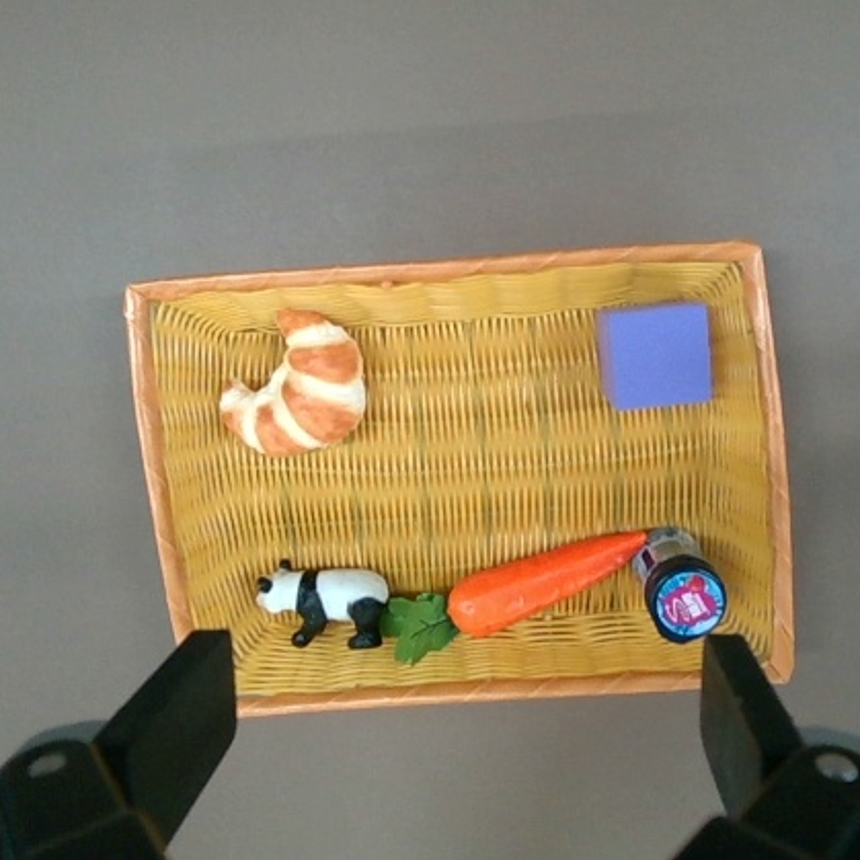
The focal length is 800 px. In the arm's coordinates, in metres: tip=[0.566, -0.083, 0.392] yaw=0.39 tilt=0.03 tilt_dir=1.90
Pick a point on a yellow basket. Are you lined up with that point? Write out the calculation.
Yellow basket: pixel (491, 454)
Spot straight below the gripper: (503, 435)
Offset right in the picture ≈ -0.008 m
Offset up in the picture ≈ -0.013 m
Picture right, in the arm's axes = (cos(yaw), sin(yaw)) = (cos(0.39), sin(0.39)) = (0.925, 0.380)
Picture up, in the arm's axes = (-sin(yaw), cos(yaw)) = (-0.380, 0.925)
Move = offset right · picture right + offset up · picture up = -0.008 · (0.925, 0.380) + (-0.013) · (-0.380, 0.925) = (-0.002, -0.015) m
Target = tip + move = (0.566, -0.083) + (-0.002, -0.015) = (0.564, -0.098) m
Distance to move = √((-0.002)² + (-0.015)²) = 0.015 m
Lined up (within 0.02 m)? 0.015 < 0.02, so yes
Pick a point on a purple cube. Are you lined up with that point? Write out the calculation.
Purple cube: pixel (655, 349)
Spot straight below the gripper: (503, 435)
Offset right in the picture ≈ 0.096 m
Offset up in the picture ≈ 0.059 m
Picture right, in the arm's axes = (cos(yaw), sin(yaw)) = (cos(0.39), sin(0.39)) = (0.925, 0.380)
Picture up, in the arm's axes = (-sin(yaw), cos(yaw)) = (-0.380, 0.925)
Move = offset right · picture right + offset up · picture up = 0.096 · (0.925, 0.380) + 0.059 · (-0.380, 0.925) = (0.066, 0.091) m
Target = tip + move = (0.566, -0.083) + (0.066, 0.091) = (0.632, 0.008) m
Distance to move = √(0.066² + 0.091²) = 0.112 m
Lined up (within 0.02 m)? 0.112 ≥ 0.02, so no
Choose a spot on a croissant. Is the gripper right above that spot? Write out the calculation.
Croissant: pixel (308, 407)
Spot straight below the gripper: (503, 435)
Offset right in the picture ≈ -0.121 m
Offset up in the picture ≈ 0.026 m
Picture right, in the arm's axes = (cos(yaw), sin(yaw)) = (cos(0.39), sin(0.39)) = (0.925, 0.380)
Picture up, in the arm's axes = (-sin(yaw), cos(yaw)) = (-0.380, 0.925)
Move = offset right · picture right + offset up · picture up = -0.121 · (0.925, 0.380) + 0.026 · (-0.380, 0.925) = (-0.122, -0.022) m
Target = tip + move = (0.566, -0.083) + (-0.122, -0.022) = (0.444, -0.105) m
Distance to move = √((-0.122)² + (-0.022)²) = 0.124 m
Lined up (within 0.02 m)? 0.124 ≥ 0.02, so no
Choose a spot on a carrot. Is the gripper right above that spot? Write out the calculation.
Carrot: pixel (499, 596)
Spot straight below the gripper: (503, 435)
Offset right in the picture ≈ -0.003 m
Offset up in the picture ≈ -0.105 m
Picture right, in the arm's axes = (cos(yaw), sin(yaw)) = (cos(0.39), sin(0.39)) = (0.925, 0.380)
Picture up, in the arm's axes = (-sin(yaw), cos(yaw)) = (-0.380, 0.925)
Move = offset right · picture right + offset up · picture up = -0.003 · (0.925, 0.380) + (-0.105) · (-0.380, 0.925) = (0.037, -0.098) m
Target = tip + move = (0.566, -0.083) + (0.037, -0.098) = (0.603, -0.181) m
Distance to move = √(0.037² + (-0.098)²) = 0.105 m
Lined up (within 0.02 m)? 0.105 ≥ 0.02, so no
